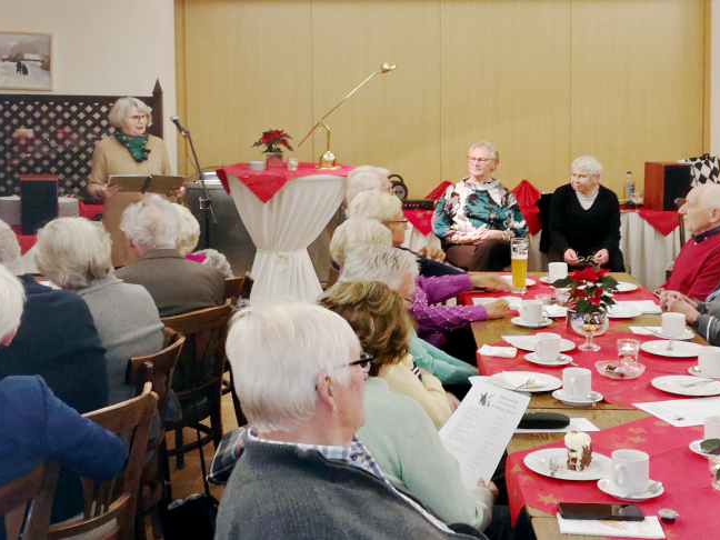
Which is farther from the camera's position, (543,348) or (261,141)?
(261,141)

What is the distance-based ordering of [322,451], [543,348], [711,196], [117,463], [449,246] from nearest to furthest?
1. [322,451]
2. [117,463]
3. [543,348]
4. [711,196]
5. [449,246]

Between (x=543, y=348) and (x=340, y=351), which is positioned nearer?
(x=340, y=351)

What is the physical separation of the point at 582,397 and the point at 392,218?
202cm

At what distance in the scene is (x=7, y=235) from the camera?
2.76 m

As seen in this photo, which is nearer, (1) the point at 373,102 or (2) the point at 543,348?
(2) the point at 543,348

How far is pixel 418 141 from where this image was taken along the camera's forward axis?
7.77m

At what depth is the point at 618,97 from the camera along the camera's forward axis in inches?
299

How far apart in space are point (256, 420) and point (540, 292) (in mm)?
2859

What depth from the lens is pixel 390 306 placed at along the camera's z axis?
81.5 inches

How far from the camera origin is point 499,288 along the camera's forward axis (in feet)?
13.6

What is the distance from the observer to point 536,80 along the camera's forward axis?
7655 mm

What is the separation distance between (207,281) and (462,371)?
1.01 m

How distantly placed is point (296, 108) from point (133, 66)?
1.34 metres

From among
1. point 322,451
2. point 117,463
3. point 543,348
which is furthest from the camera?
point 543,348

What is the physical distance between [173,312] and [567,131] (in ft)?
16.6

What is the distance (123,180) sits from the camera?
5975 millimetres

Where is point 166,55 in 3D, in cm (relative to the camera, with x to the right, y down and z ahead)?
(-149, -166, 739)

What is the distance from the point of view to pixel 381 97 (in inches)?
305

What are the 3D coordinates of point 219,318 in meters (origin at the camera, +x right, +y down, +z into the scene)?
(-0.48, 0.17, 3.26)

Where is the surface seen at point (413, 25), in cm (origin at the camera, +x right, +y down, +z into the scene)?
(44, -200, 765)

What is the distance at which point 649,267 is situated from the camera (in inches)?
269

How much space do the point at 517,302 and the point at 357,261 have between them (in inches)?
43.0
